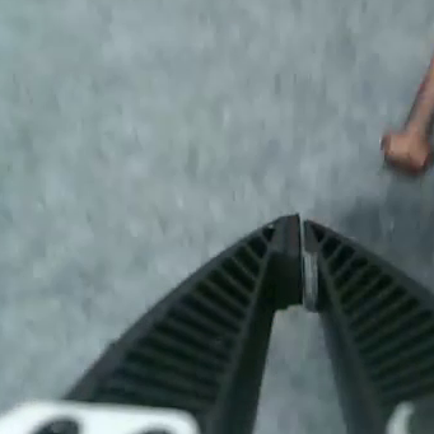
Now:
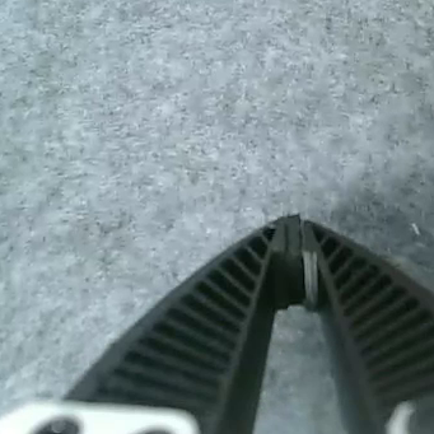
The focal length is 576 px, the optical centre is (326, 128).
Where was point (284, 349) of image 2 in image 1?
hidden
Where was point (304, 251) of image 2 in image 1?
on the gripper
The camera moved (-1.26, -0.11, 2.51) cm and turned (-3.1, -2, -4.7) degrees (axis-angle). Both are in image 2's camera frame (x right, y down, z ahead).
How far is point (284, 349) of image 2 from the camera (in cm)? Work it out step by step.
Same point in image 1: hidden, so can't triangulate
Estimated depth ≈ 13.1 cm
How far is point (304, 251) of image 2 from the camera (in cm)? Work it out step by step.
Same point in image 1: it moves with the camera, so can't triangulate
Estimated depth ≈ 11.3 cm
